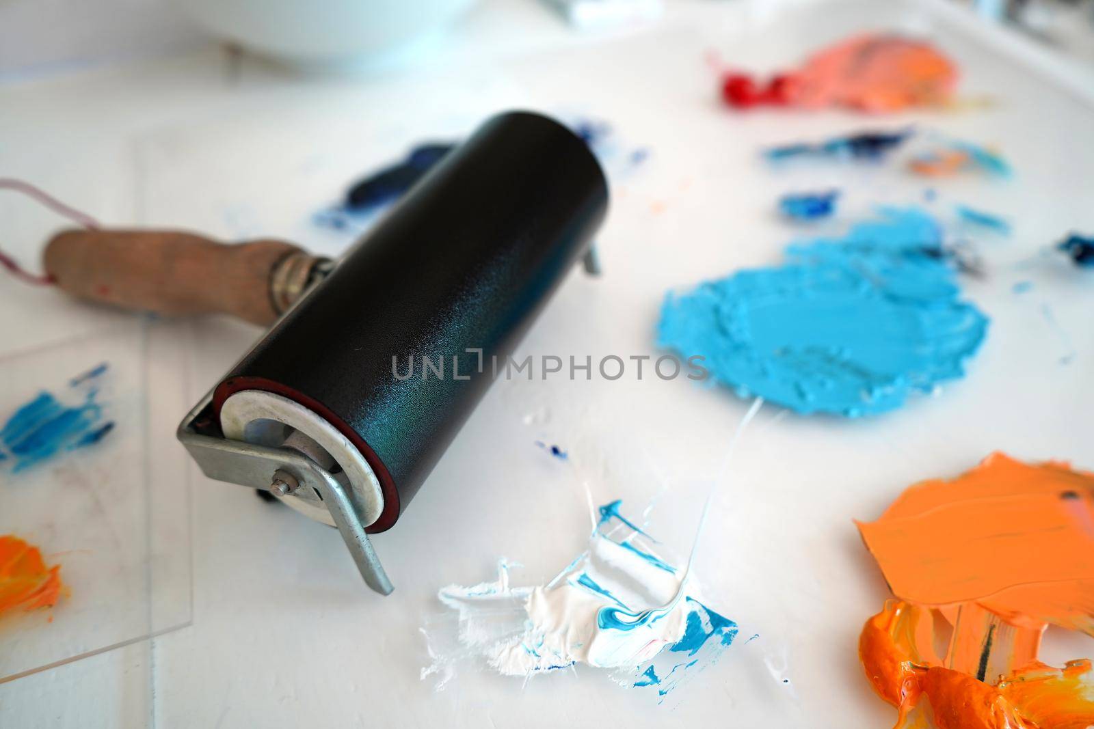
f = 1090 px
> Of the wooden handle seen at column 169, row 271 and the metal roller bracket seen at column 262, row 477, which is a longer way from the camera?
the wooden handle
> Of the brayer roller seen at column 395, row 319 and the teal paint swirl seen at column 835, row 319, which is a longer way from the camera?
the teal paint swirl
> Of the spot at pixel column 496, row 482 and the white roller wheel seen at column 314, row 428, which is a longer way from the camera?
the spot at pixel column 496, row 482
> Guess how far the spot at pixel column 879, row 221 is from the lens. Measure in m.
0.397 meters
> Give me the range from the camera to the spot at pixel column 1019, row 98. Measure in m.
0.459 meters
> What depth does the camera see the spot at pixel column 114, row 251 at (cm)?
34.8 centimeters
